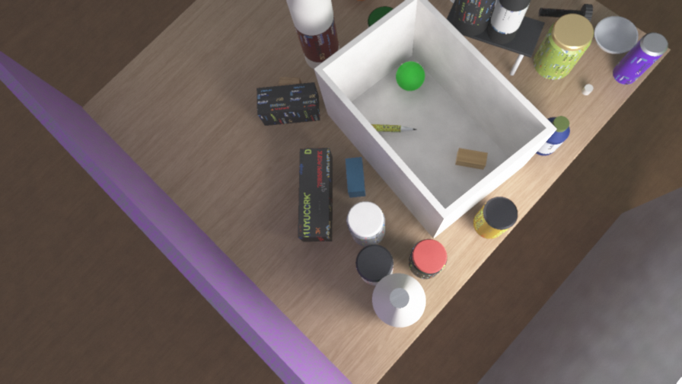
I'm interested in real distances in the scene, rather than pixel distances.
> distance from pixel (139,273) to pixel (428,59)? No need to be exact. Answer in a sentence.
The distance from pixel (139,273) to pixel (428,59) is 1485 mm.
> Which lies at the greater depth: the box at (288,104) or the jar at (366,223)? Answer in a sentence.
Depth comparison of the box at (288,104) and the jar at (366,223): the farther is the box.
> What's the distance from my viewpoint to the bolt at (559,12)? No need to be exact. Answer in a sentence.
Measured from the camera, the bolt at (559,12) is 1126 mm away.
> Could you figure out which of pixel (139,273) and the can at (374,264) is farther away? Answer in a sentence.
As for pixel (139,273) and the can at (374,264), the farther away is pixel (139,273).
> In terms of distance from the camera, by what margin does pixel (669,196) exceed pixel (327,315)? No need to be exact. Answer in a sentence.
The depth of pixel (669,196) exceeds that of pixel (327,315) by 467 mm.
